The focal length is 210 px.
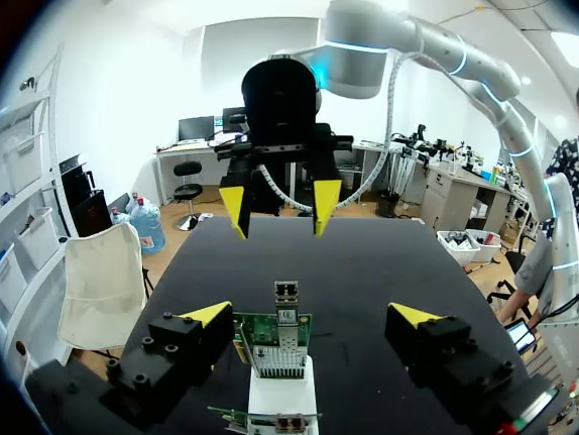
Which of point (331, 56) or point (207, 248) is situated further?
point (207, 248)

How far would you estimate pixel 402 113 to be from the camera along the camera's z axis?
2.37 m

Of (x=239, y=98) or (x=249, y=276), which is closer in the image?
(x=249, y=276)

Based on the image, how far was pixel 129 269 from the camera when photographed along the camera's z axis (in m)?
0.76

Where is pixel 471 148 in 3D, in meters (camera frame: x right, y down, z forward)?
(2.449, -1.000, 1.993)

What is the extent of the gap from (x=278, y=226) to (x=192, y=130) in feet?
9.46

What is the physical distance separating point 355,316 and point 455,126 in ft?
10.89

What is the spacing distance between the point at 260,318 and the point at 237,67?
124.39 inches

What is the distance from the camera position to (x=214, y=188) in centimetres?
302.0

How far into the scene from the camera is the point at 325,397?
0.19 meters

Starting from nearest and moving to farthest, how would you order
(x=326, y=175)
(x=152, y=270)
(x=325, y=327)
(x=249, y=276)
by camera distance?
(x=326, y=175) < (x=325, y=327) < (x=249, y=276) < (x=152, y=270)

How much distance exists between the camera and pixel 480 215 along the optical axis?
4.979 ft

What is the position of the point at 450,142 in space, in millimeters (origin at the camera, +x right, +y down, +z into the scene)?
(2295, -1139, 2291)

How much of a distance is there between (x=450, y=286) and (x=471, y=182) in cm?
169.7

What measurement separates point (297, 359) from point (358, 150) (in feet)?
8.75

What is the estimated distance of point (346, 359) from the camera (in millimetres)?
237

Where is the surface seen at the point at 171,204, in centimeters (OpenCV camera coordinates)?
(-162.1, -19.6, 260.1)

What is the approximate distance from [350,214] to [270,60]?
7.614 ft

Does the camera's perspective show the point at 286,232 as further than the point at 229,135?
No

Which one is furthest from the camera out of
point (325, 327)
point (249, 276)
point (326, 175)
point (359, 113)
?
point (359, 113)

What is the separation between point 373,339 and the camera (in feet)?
0.86

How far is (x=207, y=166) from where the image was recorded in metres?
2.90

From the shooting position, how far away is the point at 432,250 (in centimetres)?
45.4
